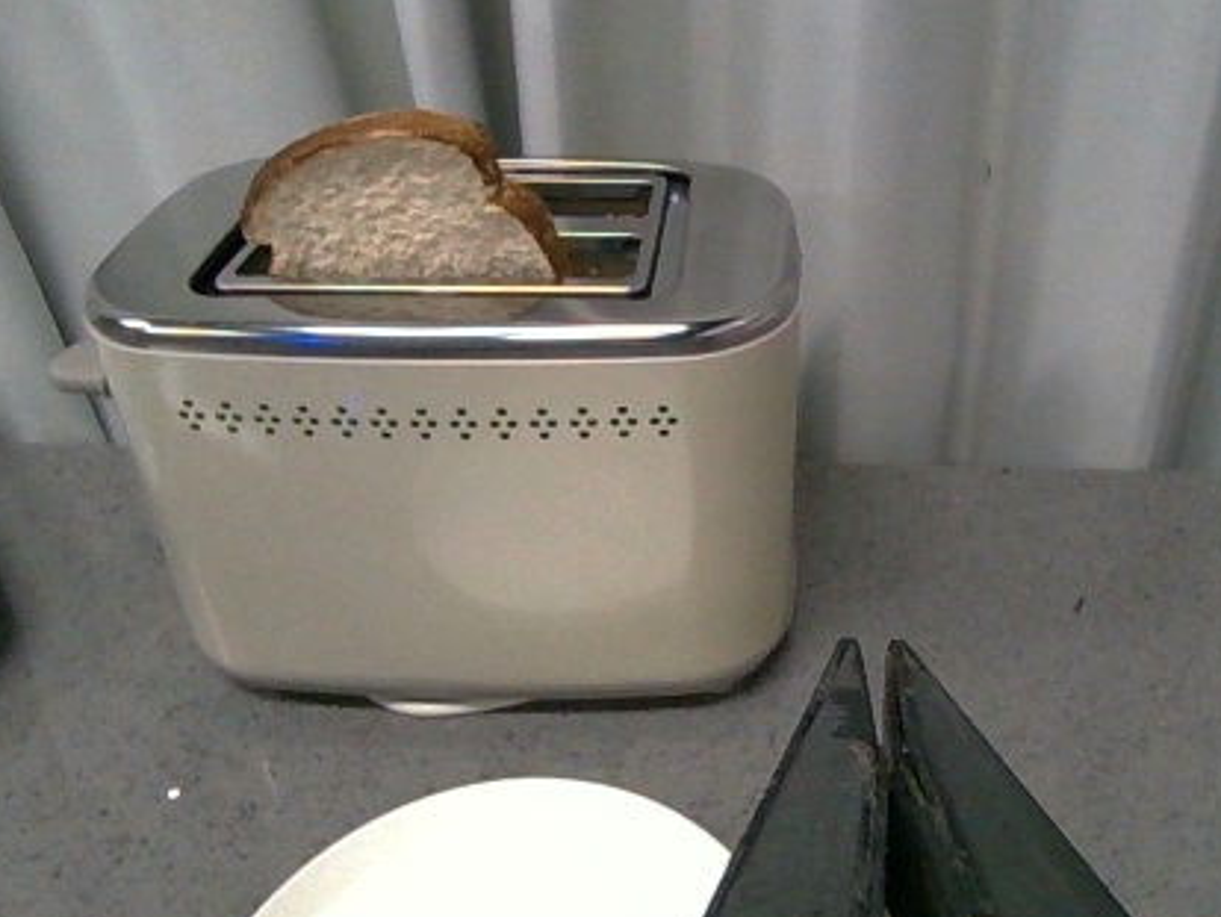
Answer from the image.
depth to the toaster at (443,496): 41.6 cm
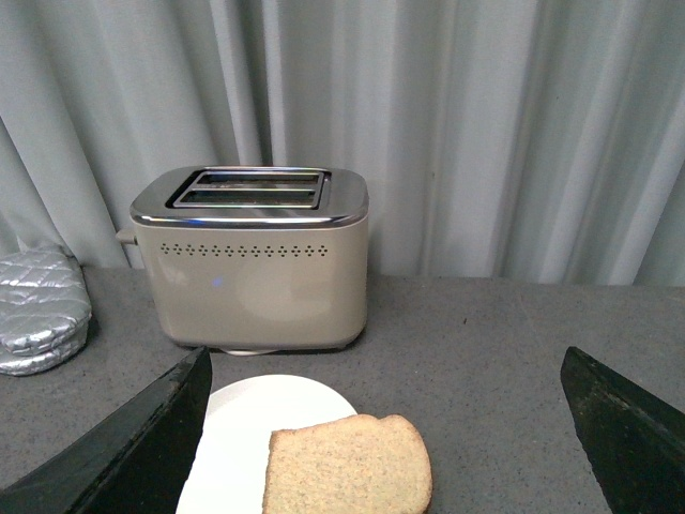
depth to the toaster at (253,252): 43.5 cm
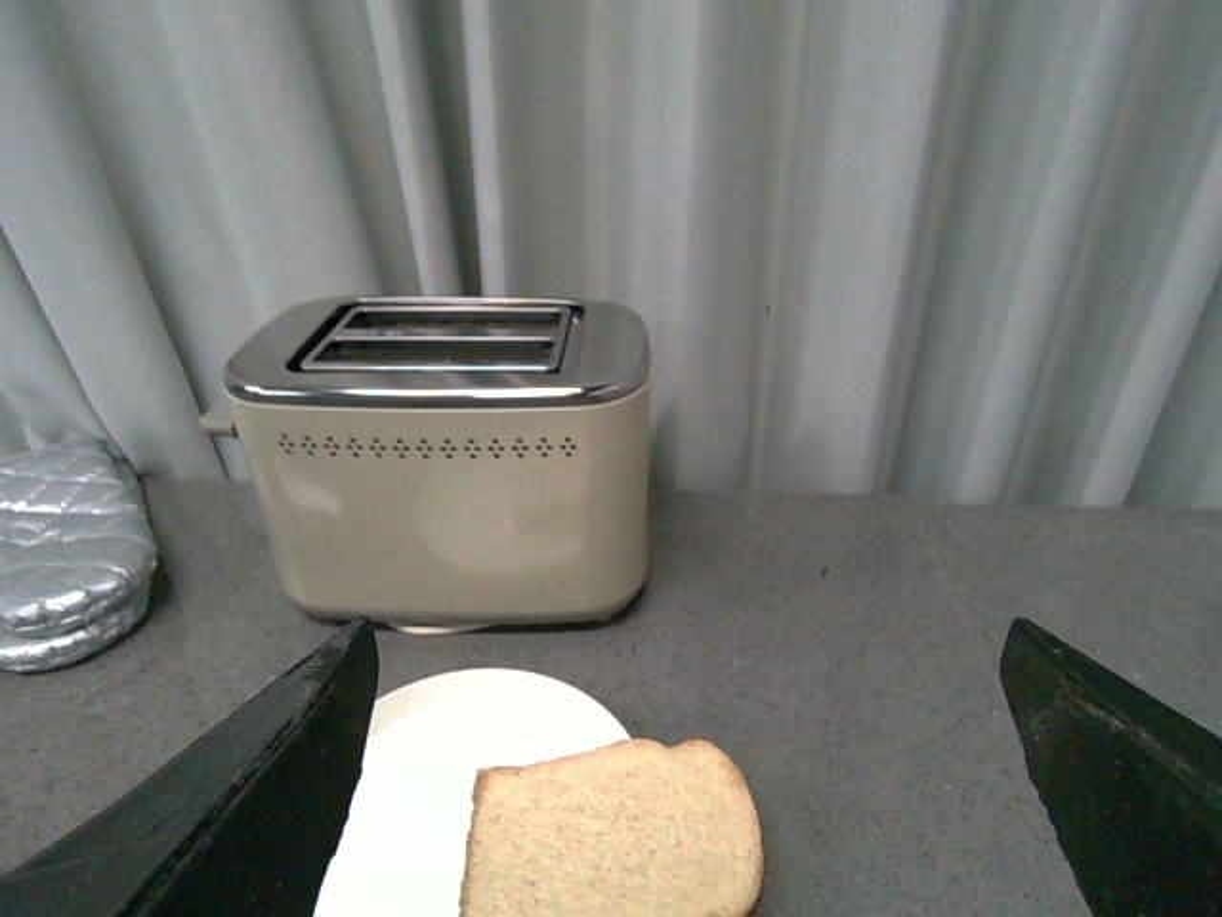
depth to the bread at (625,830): 35.4 cm
